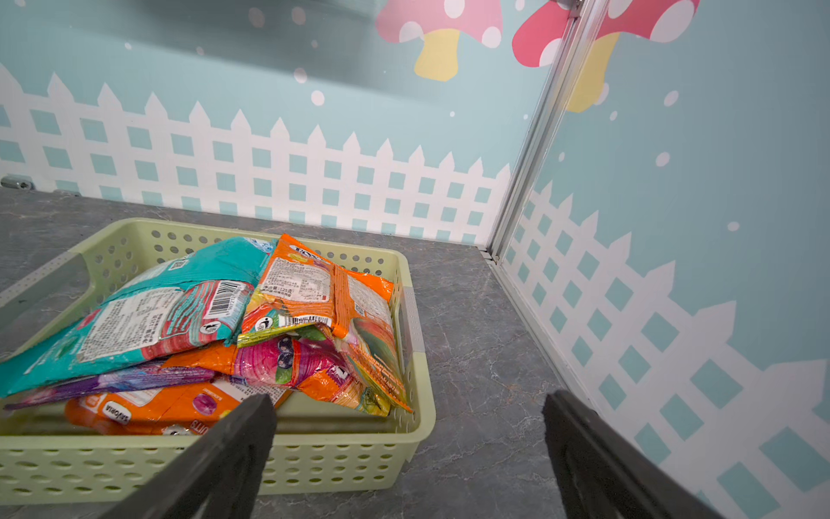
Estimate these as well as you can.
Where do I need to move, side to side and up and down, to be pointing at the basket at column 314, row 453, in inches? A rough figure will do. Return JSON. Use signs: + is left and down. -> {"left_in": 2, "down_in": 4}
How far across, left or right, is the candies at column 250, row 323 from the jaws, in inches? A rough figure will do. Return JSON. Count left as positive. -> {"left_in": 4}
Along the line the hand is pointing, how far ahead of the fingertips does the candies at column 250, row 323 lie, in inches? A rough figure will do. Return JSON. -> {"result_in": 3}
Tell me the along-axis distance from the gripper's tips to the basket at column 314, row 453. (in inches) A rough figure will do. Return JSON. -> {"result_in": 2}
